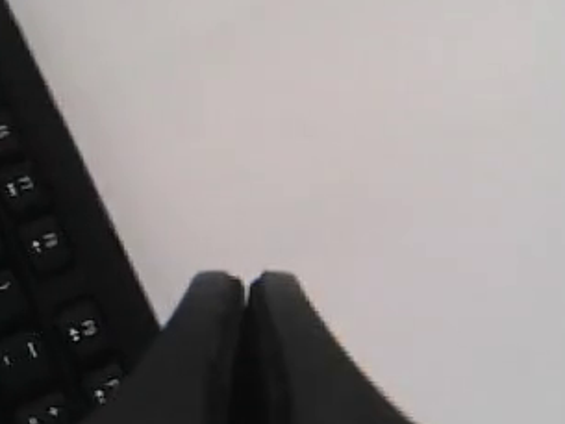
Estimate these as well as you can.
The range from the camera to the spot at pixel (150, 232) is 29.4 centimetres.
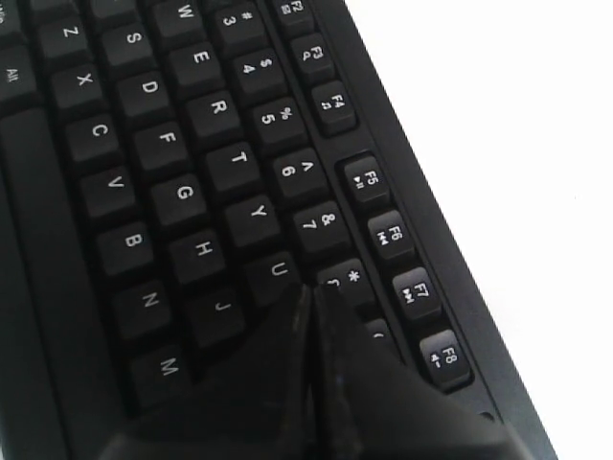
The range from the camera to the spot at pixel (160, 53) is 15.8 centimetres.
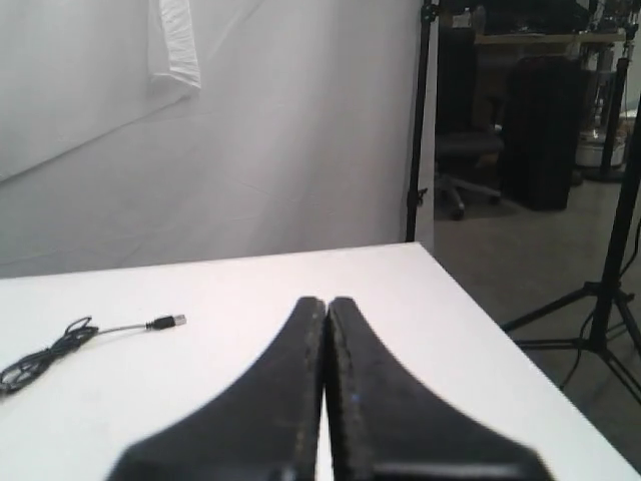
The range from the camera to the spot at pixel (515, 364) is 47.6 centimetres.
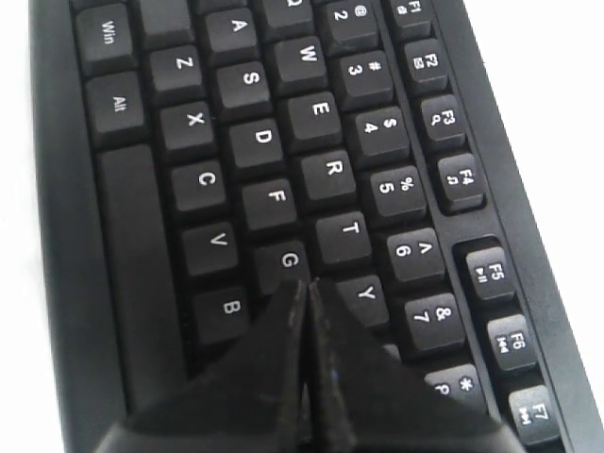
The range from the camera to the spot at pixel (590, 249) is 15.6 centimetres.
